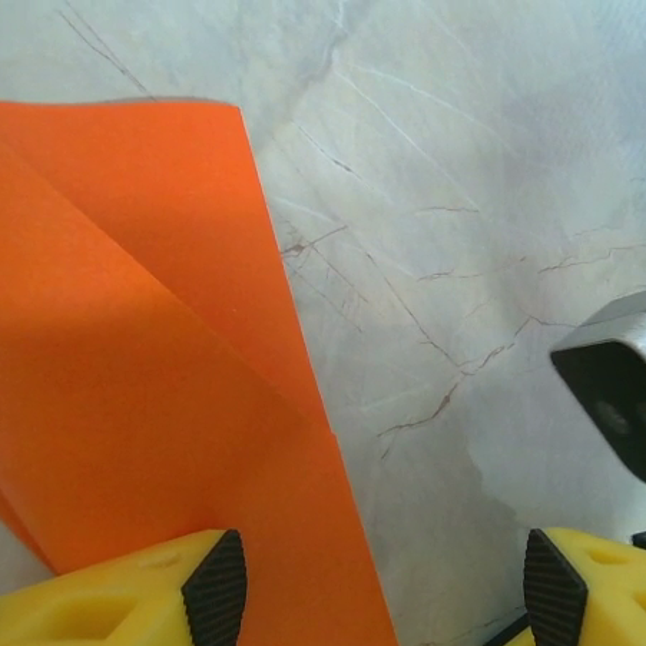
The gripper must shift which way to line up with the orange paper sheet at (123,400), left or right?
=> left
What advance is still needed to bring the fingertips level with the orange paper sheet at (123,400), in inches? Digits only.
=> 0.2
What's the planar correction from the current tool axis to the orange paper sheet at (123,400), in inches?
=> 1.6 to the left, 1.1 up
